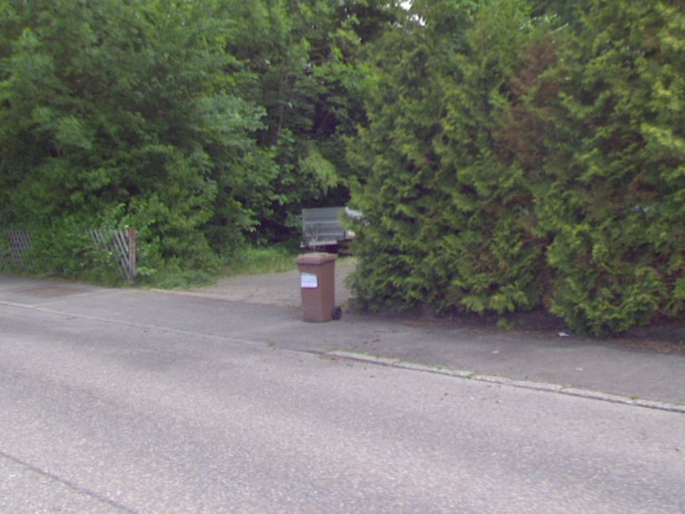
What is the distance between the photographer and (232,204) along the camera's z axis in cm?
2277

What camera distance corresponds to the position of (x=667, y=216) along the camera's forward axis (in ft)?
29.3

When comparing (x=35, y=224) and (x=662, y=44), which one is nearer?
(x=662, y=44)

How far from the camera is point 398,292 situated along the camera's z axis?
11.5 metres

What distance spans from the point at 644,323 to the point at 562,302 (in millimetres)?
950

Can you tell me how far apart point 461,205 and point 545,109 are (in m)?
1.81

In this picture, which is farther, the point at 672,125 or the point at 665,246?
the point at 665,246

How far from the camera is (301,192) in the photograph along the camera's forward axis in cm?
2517

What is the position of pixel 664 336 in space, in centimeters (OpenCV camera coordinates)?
(353, 83, 915)

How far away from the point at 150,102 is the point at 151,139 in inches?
32.0

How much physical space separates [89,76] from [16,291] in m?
4.88

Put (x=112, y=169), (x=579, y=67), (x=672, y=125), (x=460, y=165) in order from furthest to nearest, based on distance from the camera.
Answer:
(x=112, y=169)
(x=460, y=165)
(x=579, y=67)
(x=672, y=125)

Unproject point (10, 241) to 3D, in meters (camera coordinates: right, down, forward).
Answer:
(-8.02, -0.39, 20.31)

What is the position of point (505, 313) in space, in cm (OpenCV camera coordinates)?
(201, 67, 1029)

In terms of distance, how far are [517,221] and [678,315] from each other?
2.21 m

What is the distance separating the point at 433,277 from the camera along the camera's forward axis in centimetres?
1093

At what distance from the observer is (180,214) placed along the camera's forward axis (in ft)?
60.3

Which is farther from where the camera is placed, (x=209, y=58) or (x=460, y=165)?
(x=209, y=58)

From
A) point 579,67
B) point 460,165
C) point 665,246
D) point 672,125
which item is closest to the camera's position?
point 672,125

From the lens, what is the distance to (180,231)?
18.2m

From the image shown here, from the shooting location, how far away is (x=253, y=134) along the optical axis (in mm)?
25588

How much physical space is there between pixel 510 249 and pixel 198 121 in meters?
14.4

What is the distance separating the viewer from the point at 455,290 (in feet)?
35.1
